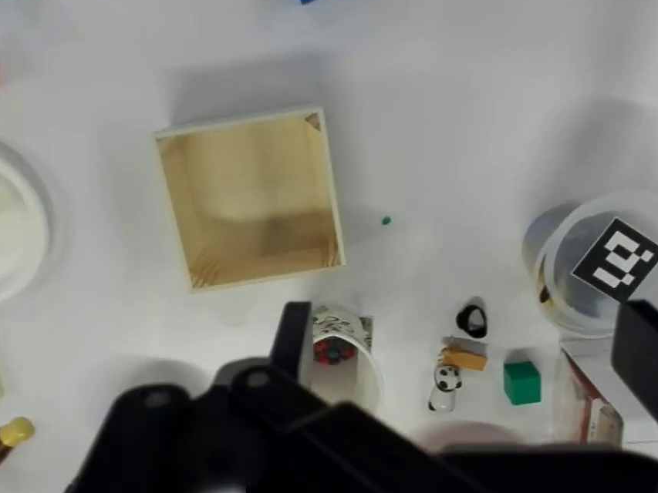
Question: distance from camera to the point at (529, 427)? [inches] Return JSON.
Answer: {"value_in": 23.5}

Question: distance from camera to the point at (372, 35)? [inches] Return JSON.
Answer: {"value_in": 18.6}

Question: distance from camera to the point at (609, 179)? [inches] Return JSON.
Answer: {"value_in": 20.1}

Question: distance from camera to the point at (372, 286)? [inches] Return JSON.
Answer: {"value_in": 21.4}

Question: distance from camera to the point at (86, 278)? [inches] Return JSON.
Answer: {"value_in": 21.2}

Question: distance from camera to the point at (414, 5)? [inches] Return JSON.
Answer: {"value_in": 18.3}

